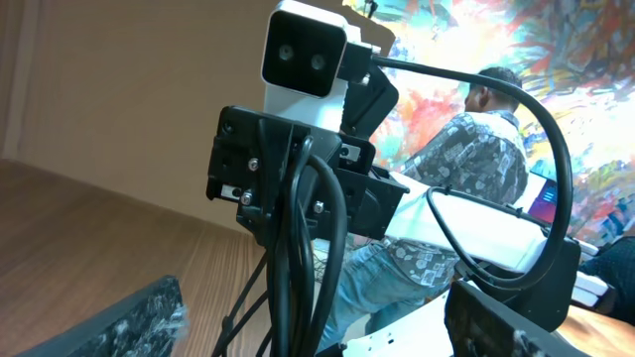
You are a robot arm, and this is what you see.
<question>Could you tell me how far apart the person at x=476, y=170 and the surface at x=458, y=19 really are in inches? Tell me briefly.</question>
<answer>About 61 inches.</answer>
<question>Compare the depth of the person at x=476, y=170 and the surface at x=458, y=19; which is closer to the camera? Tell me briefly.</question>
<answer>The person at x=476, y=170 sits closer.</answer>
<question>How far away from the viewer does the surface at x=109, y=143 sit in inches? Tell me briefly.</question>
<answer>I'd estimate 32 inches.</answer>
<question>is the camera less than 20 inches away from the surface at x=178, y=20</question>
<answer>No</answer>
